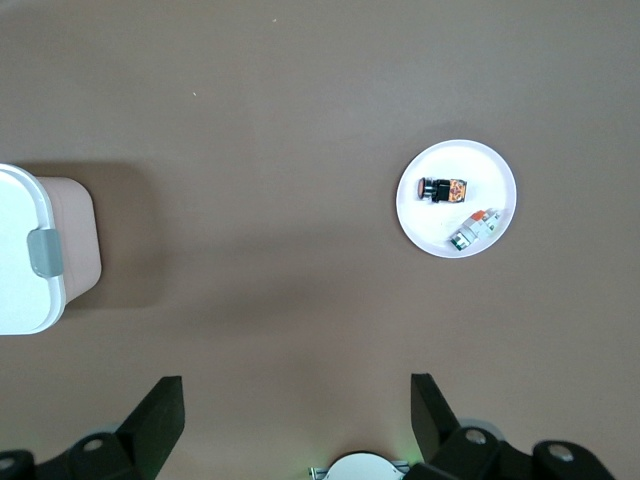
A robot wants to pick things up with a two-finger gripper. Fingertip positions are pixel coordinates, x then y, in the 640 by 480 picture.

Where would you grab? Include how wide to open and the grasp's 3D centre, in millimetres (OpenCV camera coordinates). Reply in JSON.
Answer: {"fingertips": [[439, 207], [441, 172]], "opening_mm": 54, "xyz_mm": [186, -81, 610]}

